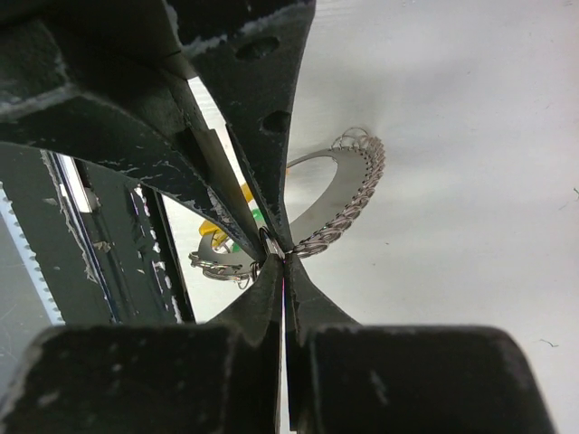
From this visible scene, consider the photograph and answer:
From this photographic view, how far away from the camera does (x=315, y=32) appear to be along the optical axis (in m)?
0.22

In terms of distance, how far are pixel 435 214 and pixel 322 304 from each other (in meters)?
0.20

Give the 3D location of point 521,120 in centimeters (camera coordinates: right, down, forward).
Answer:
(15.5, -6.5, 23.4)

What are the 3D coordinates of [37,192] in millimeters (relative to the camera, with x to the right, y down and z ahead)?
(-199, -21, 276)

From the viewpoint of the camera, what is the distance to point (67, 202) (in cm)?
27.8

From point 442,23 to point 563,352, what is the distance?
0.945 feet

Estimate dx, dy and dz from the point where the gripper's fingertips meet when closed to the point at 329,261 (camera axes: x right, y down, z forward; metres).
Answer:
(0.034, 0.018, 0.136)

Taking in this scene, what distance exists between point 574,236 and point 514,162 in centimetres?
7.9

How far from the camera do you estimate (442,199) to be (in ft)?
0.85

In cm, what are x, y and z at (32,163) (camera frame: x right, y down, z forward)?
(-19.6, -4.2, 26.7)

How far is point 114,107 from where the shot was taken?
0.06m

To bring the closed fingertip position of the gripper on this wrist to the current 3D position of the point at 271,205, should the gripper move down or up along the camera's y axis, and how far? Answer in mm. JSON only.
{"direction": "up", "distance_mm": 21}

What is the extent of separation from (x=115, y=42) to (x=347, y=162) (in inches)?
7.22

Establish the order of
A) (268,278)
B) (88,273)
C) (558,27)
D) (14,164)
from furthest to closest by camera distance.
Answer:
(88,273), (14,164), (558,27), (268,278)

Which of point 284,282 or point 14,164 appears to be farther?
point 14,164

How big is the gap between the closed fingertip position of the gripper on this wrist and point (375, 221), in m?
0.14

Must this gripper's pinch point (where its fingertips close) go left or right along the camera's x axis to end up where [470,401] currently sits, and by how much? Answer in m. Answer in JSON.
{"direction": "right", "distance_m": 0.017}

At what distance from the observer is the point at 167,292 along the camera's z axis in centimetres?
30.7

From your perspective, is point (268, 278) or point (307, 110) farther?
point (307, 110)

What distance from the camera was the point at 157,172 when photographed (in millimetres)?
89

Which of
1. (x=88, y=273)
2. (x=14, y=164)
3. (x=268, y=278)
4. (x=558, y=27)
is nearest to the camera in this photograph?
(x=268, y=278)

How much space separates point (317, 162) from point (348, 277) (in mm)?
99

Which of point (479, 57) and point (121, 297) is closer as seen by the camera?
point (479, 57)

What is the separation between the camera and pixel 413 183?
0.26m

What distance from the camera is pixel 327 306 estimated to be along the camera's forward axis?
0.290ft

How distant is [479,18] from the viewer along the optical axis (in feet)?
0.70

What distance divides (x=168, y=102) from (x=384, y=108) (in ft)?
0.58
